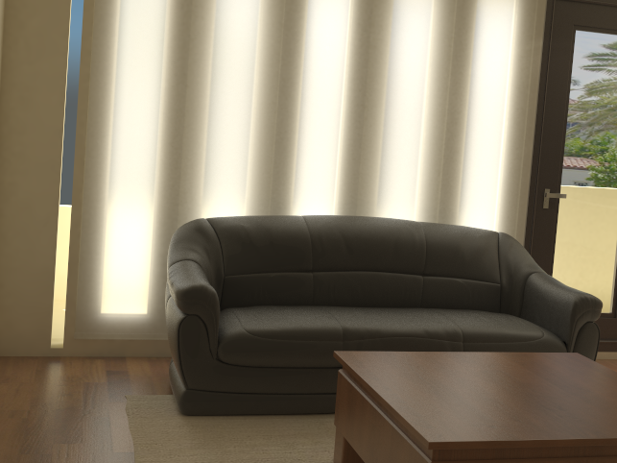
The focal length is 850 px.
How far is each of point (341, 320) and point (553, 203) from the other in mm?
2072

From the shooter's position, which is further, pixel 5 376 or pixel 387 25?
pixel 387 25

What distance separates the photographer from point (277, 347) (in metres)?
4.19

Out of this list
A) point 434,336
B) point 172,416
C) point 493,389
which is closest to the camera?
point 493,389

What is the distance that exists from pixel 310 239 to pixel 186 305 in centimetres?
102

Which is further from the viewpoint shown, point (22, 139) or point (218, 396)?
point (22, 139)

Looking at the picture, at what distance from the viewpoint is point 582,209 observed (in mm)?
5800

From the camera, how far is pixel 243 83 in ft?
16.4

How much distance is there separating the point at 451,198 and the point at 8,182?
270cm

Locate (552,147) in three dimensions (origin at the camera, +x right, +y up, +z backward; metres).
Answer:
(1.62, 0.56, -5.64)

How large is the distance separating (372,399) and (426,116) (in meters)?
2.49

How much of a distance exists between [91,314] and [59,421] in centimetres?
109

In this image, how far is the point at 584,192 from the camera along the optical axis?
5787 millimetres

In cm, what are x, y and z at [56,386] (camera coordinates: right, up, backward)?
(-130, -80, -444)

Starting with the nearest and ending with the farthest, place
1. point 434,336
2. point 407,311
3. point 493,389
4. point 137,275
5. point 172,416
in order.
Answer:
1. point 493,389
2. point 172,416
3. point 434,336
4. point 407,311
5. point 137,275

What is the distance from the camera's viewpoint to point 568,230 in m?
5.79

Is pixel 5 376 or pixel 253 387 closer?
pixel 253 387

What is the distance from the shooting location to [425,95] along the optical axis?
5.32 metres

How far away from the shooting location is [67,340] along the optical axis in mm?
4976

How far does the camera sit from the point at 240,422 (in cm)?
413

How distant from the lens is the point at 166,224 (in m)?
5.01

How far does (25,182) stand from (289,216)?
1510 mm

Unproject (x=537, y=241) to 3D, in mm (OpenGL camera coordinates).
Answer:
(1530, -65, -5704)
